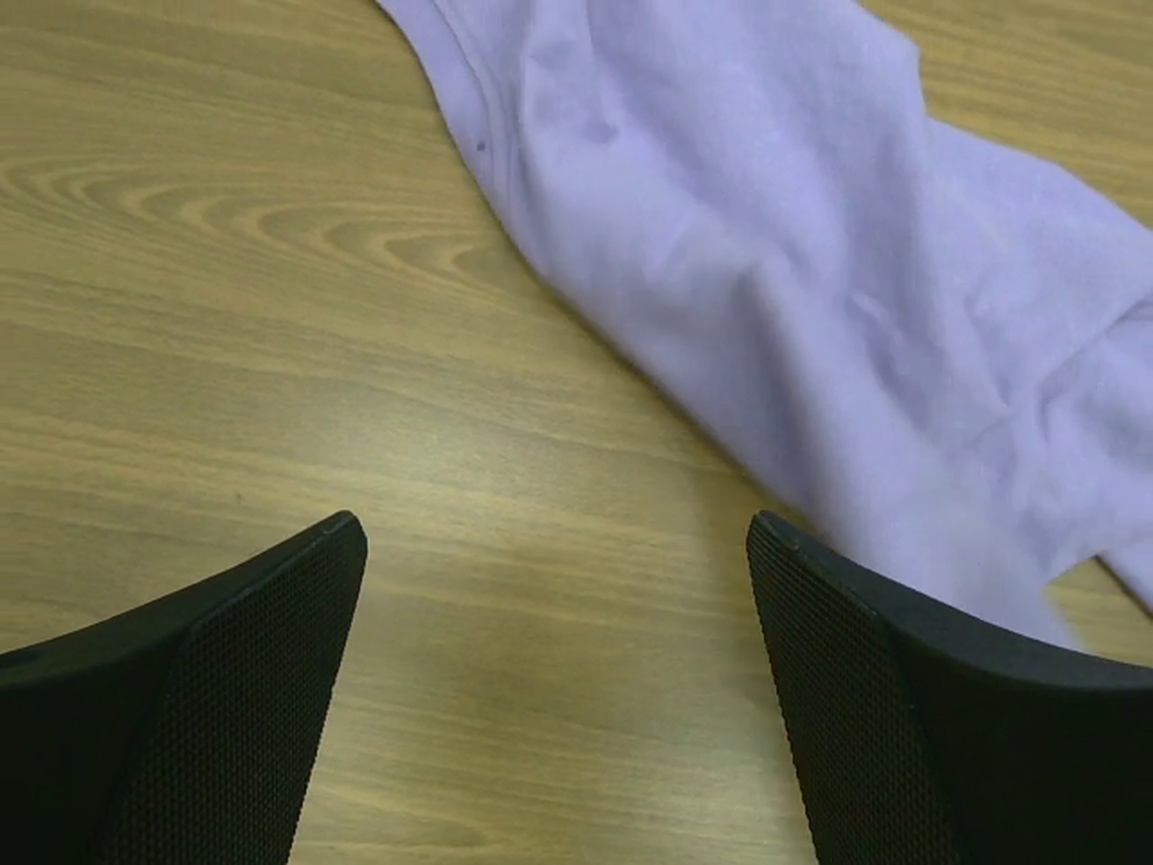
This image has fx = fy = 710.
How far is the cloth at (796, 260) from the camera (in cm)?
26.8
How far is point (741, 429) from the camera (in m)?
0.27
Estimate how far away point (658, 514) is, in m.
0.27
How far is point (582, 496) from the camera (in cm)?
27.1
